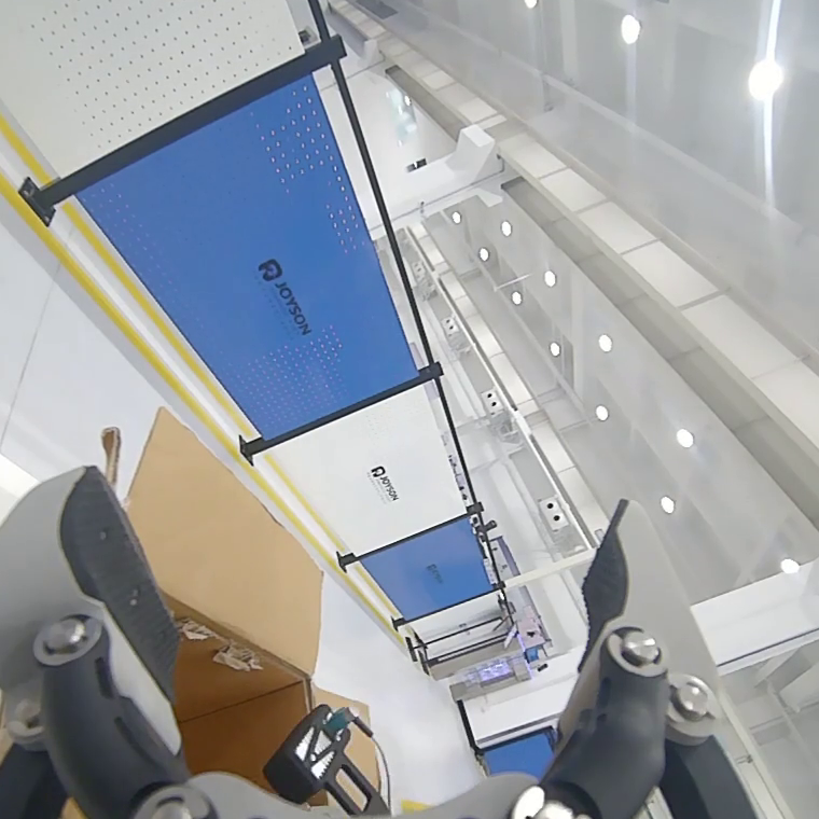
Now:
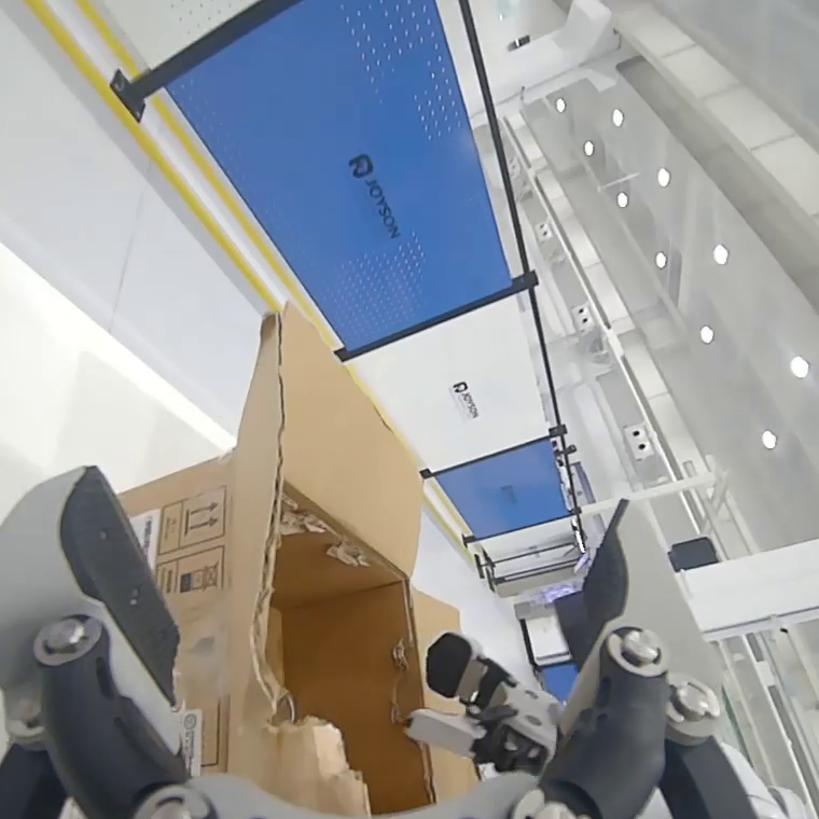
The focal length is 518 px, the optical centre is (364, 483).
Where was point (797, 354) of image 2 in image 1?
[682, 426]
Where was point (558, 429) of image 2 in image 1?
[475, 507]
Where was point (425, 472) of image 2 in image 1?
[348, 557]
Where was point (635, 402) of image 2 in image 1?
[546, 477]
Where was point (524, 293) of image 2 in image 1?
[431, 382]
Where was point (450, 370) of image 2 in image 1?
[368, 455]
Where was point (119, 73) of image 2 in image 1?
[28, 181]
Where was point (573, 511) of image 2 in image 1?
[498, 585]
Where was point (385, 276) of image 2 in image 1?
[299, 369]
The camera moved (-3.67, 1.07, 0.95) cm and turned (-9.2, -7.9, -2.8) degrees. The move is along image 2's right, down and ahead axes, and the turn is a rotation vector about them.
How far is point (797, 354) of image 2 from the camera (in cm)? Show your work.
In image 1: (682, 426)
Lens distortion: too large to triangulate
Estimated depth ≈ 589.9 cm
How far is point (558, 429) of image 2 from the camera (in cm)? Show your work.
In image 1: (475, 507)
Lens distortion: small
Corrected for the turn = (475, 507) rotated by (9.2, 7.9, 2.8) degrees = (554, 430)
Disparity in x = 554 - 558 = -4 px, too small to triangulate
Estimated depth ≈ 341.1 cm
